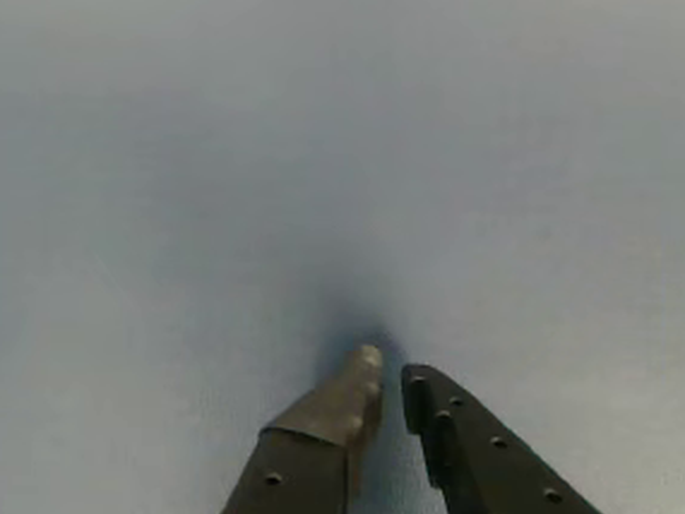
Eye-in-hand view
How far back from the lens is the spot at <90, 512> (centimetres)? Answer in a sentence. The spot at <90, 512> lies at roughly 13.0cm from the camera.
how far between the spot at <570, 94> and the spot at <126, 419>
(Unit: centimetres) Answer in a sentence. A straight line from the spot at <570, 94> to the spot at <126, 419> would be 11.6cm long.
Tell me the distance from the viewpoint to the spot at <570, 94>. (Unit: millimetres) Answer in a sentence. From the lens, the spot at <570, 94> is about 123mm away.
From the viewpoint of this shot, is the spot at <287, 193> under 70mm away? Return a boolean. false
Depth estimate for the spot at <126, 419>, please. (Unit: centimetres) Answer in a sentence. The spot at <126, 419> has a depth from the camera of 12.7cm.
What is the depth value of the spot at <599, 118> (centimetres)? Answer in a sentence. The range from the camera to the spot at <599, 118> is 12.4cm.
